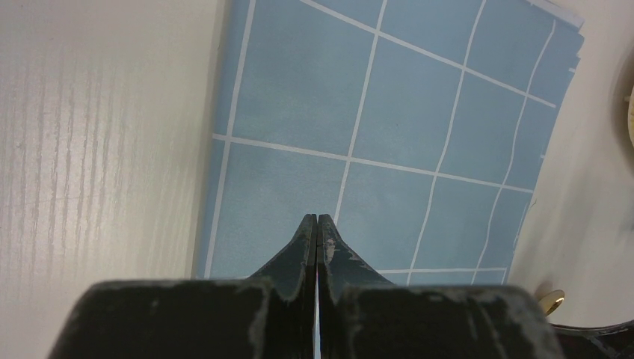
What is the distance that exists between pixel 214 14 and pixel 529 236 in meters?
0.350

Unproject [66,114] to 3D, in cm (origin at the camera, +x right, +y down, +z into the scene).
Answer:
(-12.0, -3.1, 14.9)

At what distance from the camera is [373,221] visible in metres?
0.240

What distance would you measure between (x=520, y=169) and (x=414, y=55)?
164 millimetres

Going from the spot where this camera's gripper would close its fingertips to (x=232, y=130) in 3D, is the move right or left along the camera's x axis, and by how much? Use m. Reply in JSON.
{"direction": "left", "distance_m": 0.049}

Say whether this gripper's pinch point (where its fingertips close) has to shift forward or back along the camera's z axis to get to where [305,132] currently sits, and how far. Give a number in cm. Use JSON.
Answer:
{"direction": "forward", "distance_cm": 5.3}

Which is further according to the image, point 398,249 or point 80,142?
point 398,249

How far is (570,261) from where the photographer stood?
0.381m

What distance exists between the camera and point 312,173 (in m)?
0.210

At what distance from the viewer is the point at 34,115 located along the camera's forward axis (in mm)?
145

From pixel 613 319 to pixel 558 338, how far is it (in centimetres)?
31.1

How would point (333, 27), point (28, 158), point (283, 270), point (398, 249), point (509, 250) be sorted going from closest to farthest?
point (283, 270)
point (28, 158)
point (333, 27)
point (398, 249)
point (509, 250)

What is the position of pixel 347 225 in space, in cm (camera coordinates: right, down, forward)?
(1.8, 3.2, 23.1)

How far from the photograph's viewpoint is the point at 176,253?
0.607 ft

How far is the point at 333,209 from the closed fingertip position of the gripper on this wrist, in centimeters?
7.5

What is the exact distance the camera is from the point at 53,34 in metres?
0.142

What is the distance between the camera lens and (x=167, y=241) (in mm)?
182

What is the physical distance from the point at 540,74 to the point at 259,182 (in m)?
0.266

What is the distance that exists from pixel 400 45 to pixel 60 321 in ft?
0.841

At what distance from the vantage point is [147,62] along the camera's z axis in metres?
0.159

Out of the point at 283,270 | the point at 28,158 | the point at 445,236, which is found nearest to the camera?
the point at 283,270

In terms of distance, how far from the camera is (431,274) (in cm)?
28.0

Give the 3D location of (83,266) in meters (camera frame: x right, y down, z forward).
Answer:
(-0.124, 0.045, 0.166)

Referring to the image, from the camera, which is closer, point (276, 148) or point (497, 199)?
point (276, 148)

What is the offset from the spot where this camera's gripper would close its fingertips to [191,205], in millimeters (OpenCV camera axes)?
(-72, -5, 33)

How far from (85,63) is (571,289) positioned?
52.4cm

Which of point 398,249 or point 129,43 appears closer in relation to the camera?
point 129,43
